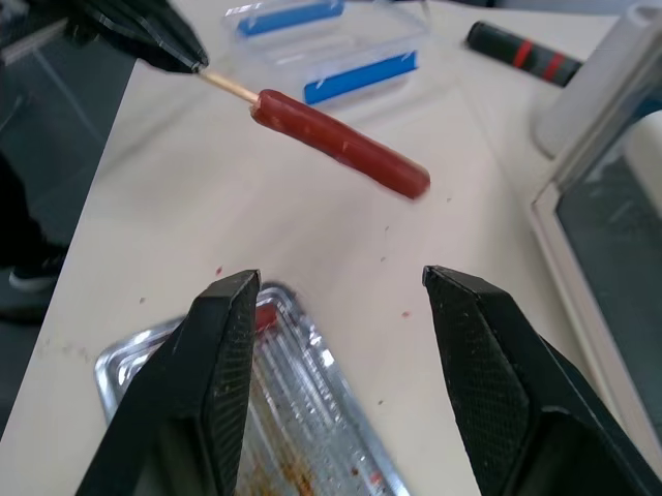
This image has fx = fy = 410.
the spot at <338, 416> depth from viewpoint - 24.7cm.
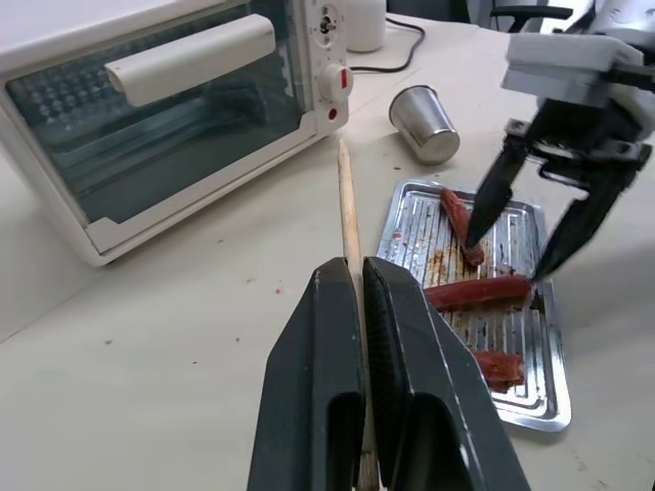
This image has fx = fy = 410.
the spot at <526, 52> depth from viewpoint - 19.5cm.
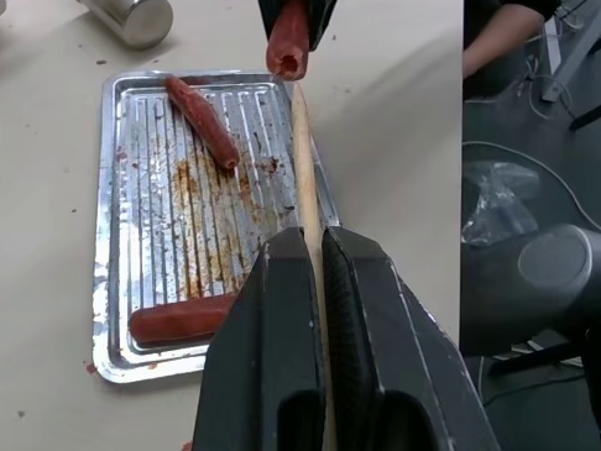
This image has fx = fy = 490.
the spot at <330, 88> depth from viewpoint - 37.6cm.
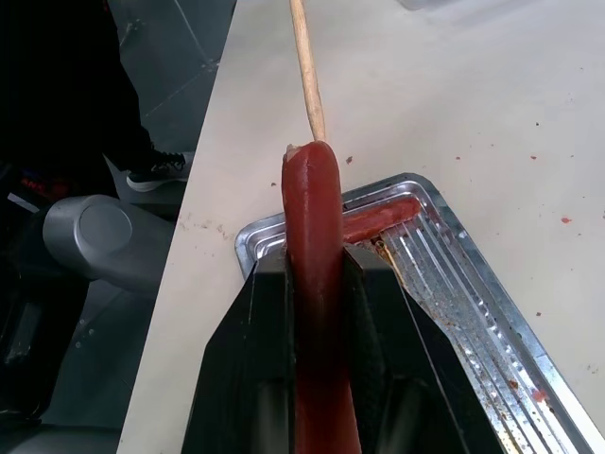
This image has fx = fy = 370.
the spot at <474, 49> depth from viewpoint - 32.1cm.
